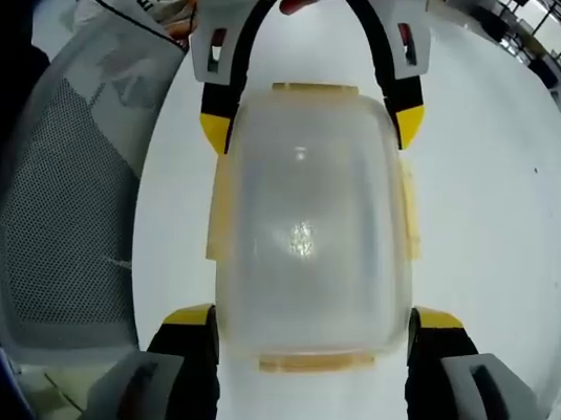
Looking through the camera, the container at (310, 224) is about 11.0 centimeters away.
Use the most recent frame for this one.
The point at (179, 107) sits 24.1 centimeters from the camera.
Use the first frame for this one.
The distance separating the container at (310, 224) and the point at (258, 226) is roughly 2.6 centimeters.
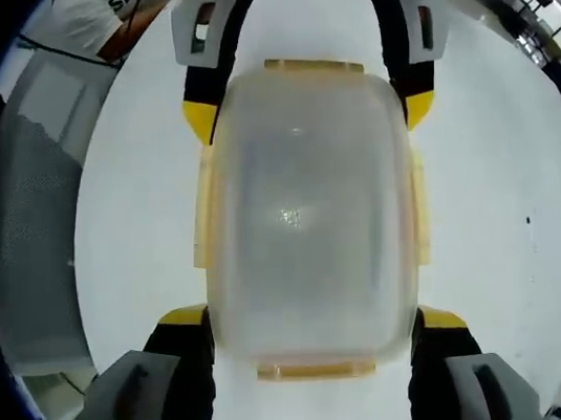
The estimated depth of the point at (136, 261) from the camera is 18.0 centimeters.
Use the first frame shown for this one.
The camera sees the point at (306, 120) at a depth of 12.3 centimeters.
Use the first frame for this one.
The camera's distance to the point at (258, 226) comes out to 11.2 centimeters.
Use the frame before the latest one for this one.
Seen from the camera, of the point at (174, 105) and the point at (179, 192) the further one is the point at (174, 105).
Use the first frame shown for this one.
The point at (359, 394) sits 14.2 centimeters from the camera.
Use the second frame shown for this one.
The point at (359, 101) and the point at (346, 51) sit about 15.0 centimeters from each other.
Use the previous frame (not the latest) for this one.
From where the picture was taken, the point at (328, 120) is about 12.2 centimeters away.
